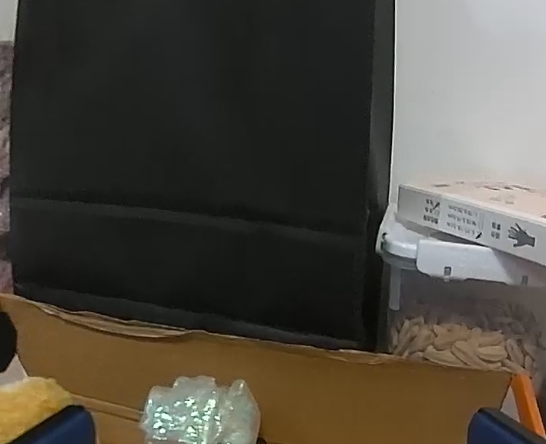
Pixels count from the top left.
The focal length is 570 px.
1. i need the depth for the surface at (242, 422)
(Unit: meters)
0.272 meters
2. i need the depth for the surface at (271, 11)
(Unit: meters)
0.296 meters
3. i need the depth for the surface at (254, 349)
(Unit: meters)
0.298 meters
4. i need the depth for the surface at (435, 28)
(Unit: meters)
0.377 meters
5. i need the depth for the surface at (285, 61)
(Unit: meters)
0.299 meters
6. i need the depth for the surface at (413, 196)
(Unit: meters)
0.329 meters
